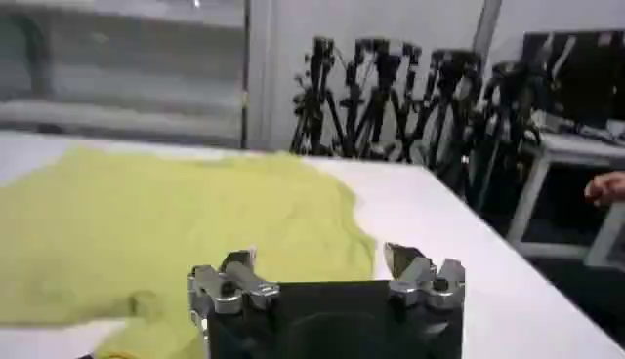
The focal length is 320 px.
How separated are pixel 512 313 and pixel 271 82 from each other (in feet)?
4.921

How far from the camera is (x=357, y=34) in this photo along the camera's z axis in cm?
157.2

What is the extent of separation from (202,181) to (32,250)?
19.5 cm

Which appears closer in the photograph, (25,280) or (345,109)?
(25,280)

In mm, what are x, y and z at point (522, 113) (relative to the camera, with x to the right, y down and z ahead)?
(776, -271, 1205)

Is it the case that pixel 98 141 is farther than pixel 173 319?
Yes

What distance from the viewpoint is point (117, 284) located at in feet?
0.861

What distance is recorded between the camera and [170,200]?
0.390 m

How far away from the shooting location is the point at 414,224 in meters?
0.412

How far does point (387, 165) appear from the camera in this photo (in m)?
0.582

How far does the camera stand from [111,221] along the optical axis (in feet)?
1.101

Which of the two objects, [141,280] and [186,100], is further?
[186,100]

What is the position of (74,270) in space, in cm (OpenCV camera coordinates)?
(-20.3, 7.1, 26.8)

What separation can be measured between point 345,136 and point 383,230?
3.291 ft

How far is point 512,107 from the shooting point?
125.7cm

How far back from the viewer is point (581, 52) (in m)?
1.346

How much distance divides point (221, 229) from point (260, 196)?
0.087m

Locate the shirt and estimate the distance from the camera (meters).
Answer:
(165, 224), 0.344 meters
